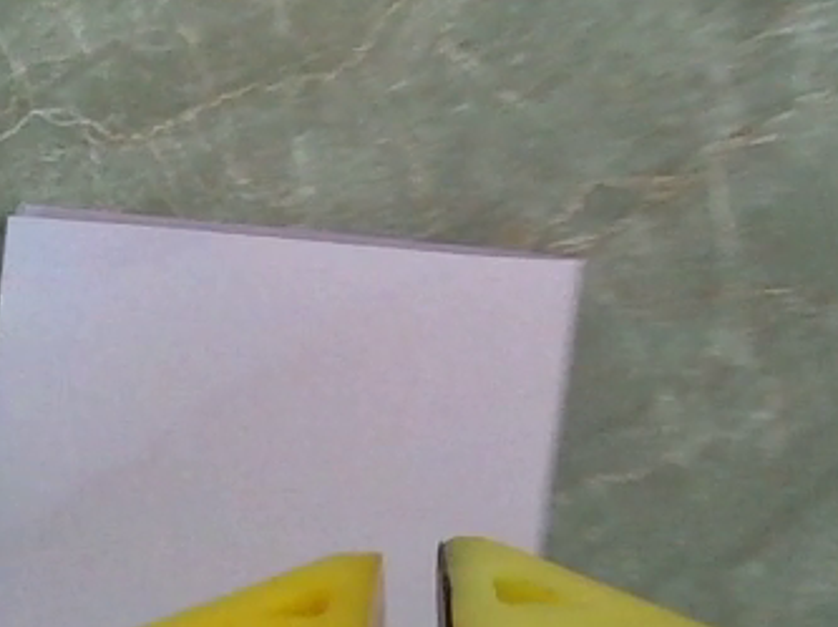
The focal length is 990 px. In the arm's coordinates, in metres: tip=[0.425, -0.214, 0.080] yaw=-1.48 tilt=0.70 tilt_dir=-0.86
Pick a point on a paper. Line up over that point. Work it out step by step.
Paper: at (225, 406)
Spot straight below the gripper: (167, 435)
Error right in the image ≈ 0.009 m
Error up in the image ≈ 0.003 m
Image right, in the arm's axes = (cos(yaw), sin(yaw)) = (cos(-1.48), sin(-1.48)) = (0.091, -0.996)
Image up, in the arm's axes = (-sin(yaw), cos(yaw)) = (0.996, 0.091)
Move = error right · image right + error up · image up = 0.009 · (0.091, -0.996) + 0.003 · (0.996, 0.091) = (0.004, -0.009) m
Target = tip + move = (0.425, -0.214) + (0.004, -0.009) = (0.429, -0.223) m
Length of the move = √(0.004² + (-0.009)²) = 0.010 m
Lined up already (within 0.02 m)? 0.010 < 0.02, so yes
